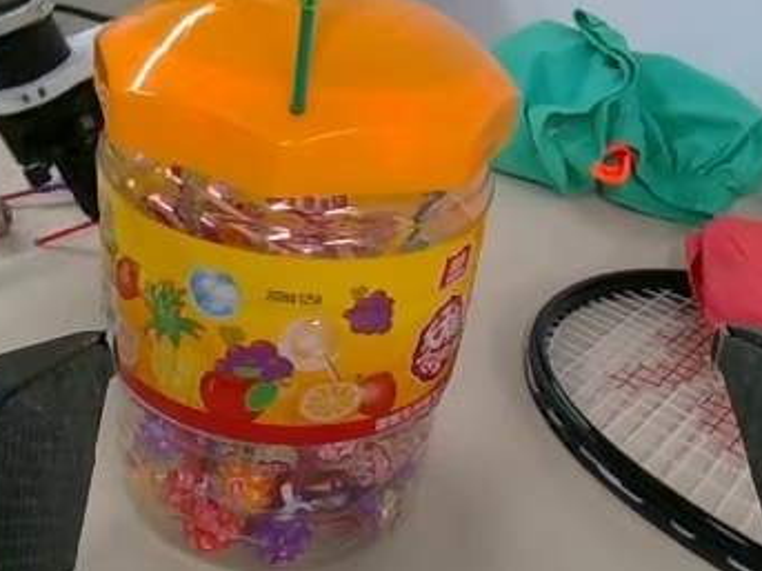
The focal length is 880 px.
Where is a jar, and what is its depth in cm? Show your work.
Location: (289, 329)
Endpoints: (107, 269), (474, 269)
Span in pixels = 474 - 107 = 367 px
Real span ≈ 13.1 cm
Distance = focal length · real span / span in pixels = 880 · 13.1 / 367 = 31.4 cm
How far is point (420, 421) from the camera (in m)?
0.350
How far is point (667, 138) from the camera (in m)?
0.713
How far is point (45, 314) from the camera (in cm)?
47.1
